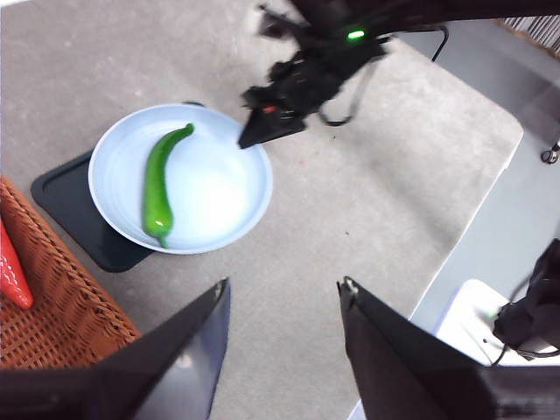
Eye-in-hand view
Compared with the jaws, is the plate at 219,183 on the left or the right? Left, judging by the image.
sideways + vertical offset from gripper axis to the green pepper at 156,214 You'd move 15.2 centimetres to the left and 9.5 centimetres down.
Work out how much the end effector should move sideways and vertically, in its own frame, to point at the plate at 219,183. To center the plate at 219,183 on the tool axis, the gripper moves 9.3 centimetres to the left and 8.3 centimetres down.
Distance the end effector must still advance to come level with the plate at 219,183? Close to 41.3 centimetres.
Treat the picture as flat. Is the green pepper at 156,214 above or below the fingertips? In the picture, the green pepper at 156,214 is above the fingertips.
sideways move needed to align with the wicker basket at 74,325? From here, 20.5 centimetres to the left.
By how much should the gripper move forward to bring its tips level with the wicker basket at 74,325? 21.6 centimetres or so.
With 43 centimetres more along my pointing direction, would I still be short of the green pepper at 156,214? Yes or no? No.
